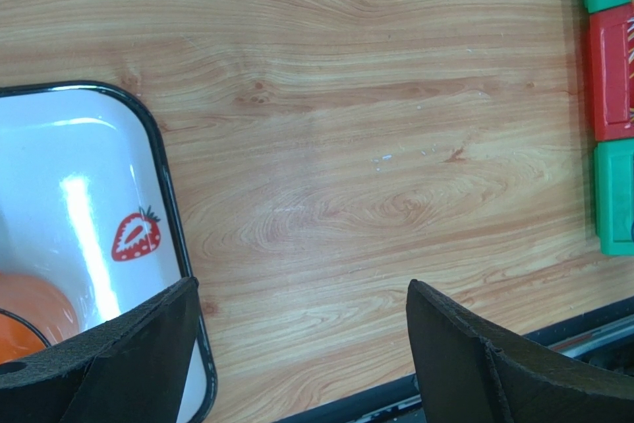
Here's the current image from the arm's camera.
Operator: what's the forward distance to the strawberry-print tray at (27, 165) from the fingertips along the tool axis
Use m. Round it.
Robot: 0.13m in the pointing direction.
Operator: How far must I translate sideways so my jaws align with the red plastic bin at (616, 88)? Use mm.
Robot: I'd say 300mm to the right.
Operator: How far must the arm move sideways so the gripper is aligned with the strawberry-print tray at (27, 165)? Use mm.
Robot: Estimate: 183mm to the left.
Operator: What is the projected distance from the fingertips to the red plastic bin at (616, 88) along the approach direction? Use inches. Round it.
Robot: The red plastic bin at (616, 88) is 12in ahead.
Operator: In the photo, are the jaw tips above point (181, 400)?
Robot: Yes.
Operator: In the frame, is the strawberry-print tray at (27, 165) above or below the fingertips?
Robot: The strawberry-print tray at (27, 165) appears above the fingertips in the frame.
